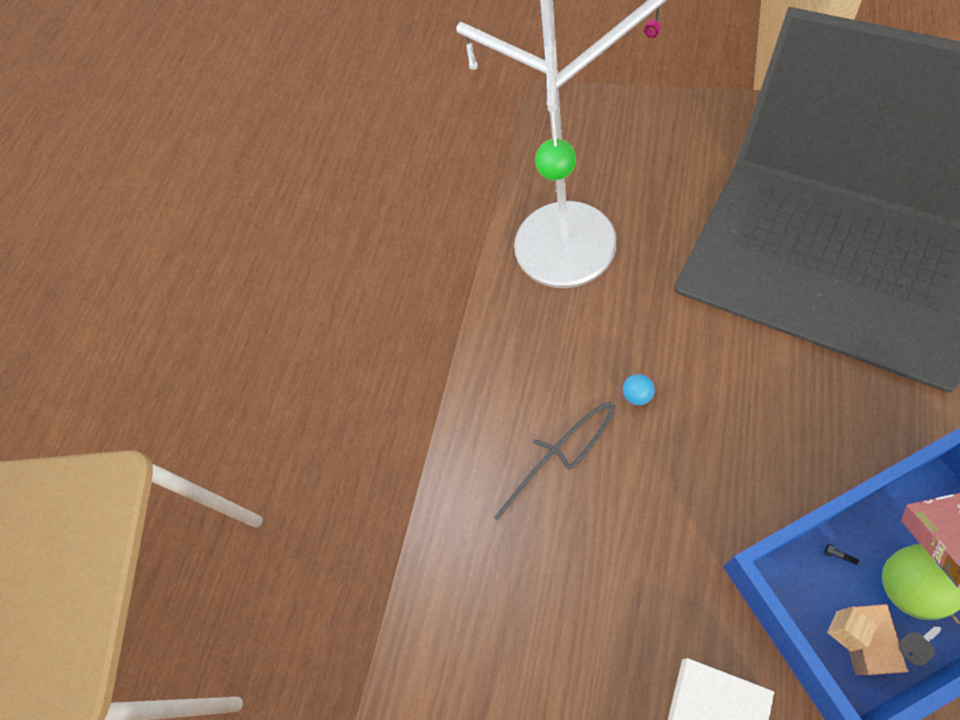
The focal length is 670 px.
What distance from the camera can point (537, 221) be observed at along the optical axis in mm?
1010

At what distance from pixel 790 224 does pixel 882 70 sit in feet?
0.69

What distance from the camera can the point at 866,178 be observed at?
0.92 metres

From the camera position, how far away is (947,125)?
829 millimetres

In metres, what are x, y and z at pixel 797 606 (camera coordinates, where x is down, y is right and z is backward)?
(0.274, 0.353, -0.744)

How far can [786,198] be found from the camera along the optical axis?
96.0 centimetres

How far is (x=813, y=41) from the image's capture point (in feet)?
2.78

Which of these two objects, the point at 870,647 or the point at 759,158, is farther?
the point at 759,158

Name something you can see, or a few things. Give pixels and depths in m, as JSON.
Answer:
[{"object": "key", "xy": [918, 646], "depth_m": 0.669}]

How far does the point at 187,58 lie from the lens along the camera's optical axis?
2331 mm

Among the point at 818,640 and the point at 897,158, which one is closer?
the point at 818,640

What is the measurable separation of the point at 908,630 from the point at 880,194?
565mm

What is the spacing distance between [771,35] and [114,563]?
5.931 feet

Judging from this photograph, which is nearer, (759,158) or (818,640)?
(818,640)

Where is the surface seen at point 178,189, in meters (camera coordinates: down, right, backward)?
(-0.527, -0.931, -2.064)

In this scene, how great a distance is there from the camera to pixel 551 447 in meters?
0.86

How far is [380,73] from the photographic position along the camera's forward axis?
214.4 cm

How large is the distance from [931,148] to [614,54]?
4.412 feet
